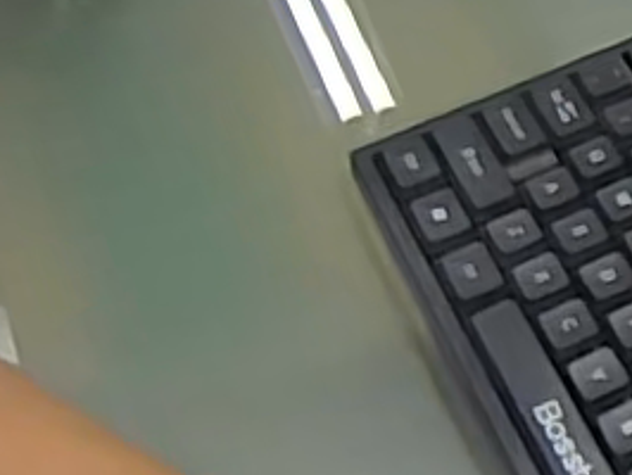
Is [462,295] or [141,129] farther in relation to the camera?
[141,129]

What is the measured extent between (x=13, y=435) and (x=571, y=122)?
8.33 inches

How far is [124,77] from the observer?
59.5 cm

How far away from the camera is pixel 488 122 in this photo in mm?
476

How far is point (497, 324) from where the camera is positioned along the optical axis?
0.437 m

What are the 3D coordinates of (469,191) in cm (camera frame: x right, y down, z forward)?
(5.2, -1.6, 46.1)

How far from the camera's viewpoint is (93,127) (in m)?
0.606

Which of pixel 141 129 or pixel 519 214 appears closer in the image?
pixel 519 214

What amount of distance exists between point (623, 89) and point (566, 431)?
0.131 metres

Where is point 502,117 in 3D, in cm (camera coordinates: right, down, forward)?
(6.5, -4.2, 47.6)

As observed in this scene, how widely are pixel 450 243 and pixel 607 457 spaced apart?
0.287ft

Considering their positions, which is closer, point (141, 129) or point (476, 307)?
point (476, 307)

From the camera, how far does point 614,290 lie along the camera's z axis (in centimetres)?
43.4

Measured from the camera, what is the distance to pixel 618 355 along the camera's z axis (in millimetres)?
424

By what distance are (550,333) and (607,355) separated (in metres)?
0.019

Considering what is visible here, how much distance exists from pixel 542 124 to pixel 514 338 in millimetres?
83

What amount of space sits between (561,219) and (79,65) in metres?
0.240

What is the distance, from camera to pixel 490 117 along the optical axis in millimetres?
476

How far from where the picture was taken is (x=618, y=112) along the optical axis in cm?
47.1

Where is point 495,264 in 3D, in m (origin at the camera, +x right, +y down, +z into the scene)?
(0.058, 0.009, 0.445)

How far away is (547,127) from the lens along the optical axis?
472mm
